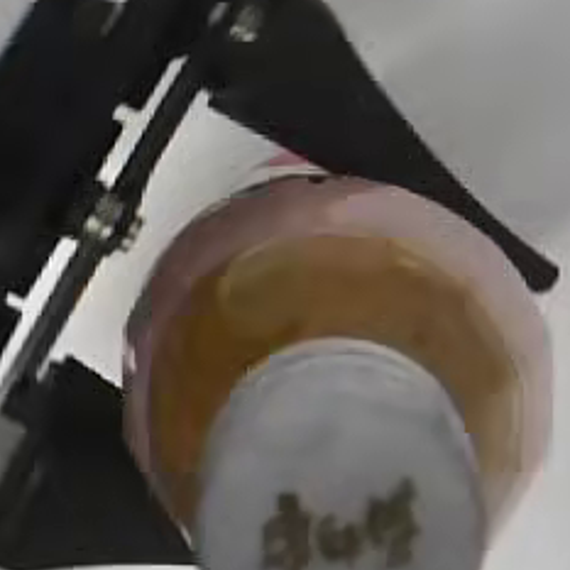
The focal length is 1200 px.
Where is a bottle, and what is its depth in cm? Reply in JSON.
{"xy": [338, 368], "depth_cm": 11.7}
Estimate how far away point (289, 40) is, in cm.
18.3
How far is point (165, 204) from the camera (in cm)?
34.1
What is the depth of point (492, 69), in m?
0.33
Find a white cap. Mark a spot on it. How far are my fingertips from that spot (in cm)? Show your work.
Where the fingertips would meet: pixel (302, 405), depth ≈ 12.1 cm
White cap: pixel (343, 517), depth ≈ 10.9 cm
Ahead = object depth - fingertip depth = 10.9 - 12.1 = -1.2 cm
Right of the fingertips ≈ 0.4 cm
Down from the fingertips ≈ 0.8 cm
Total distance = sqrt(ahead^2 + right^2 + down^2) = sqrt((-1.2)^2 + 0.4^2 + 0.8^2) = 1.5 cm
